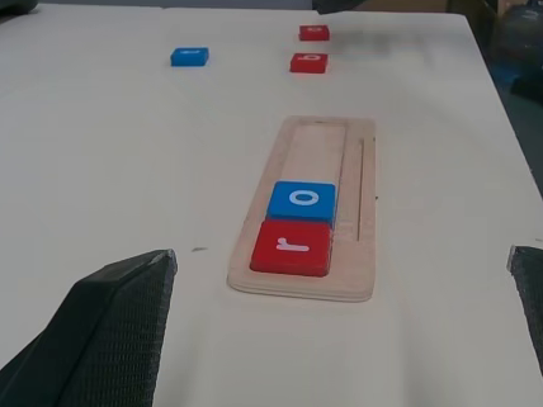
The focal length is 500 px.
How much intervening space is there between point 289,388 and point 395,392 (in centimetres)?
3.5

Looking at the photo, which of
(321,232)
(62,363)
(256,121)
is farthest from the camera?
(256,121)

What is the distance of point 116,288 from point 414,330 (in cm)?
13.8

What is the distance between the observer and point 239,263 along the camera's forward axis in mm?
220

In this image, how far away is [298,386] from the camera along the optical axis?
168mm

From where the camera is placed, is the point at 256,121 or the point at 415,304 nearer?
the point at 415,304

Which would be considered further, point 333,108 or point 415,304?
point 333,108

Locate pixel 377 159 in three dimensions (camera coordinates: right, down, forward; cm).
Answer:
(6.5, -2.7, 30.4)

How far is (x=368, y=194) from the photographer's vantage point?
10.37 inches

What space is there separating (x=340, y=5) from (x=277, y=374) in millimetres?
382

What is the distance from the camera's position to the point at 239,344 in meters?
0.18

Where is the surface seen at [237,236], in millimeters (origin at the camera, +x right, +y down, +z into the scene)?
(-16, 16, 242)

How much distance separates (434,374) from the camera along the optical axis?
169 millimetres

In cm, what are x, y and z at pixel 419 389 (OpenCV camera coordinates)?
(5.0, 6.3, 16.4)

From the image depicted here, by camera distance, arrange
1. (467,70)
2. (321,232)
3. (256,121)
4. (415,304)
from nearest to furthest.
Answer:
1. (415,304)
2. (321,232)
3. (256,121)
4. (467,70)

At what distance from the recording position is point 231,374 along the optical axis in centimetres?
17.3

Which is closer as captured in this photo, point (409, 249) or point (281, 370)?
point (281, 370)

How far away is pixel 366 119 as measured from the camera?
348 millimetres

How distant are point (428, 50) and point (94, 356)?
48.8 centimetres

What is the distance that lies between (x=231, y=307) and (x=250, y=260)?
27 mm

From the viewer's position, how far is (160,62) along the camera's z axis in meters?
0.48

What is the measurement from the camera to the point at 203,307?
7.95 inches

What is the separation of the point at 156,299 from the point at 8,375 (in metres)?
0.03
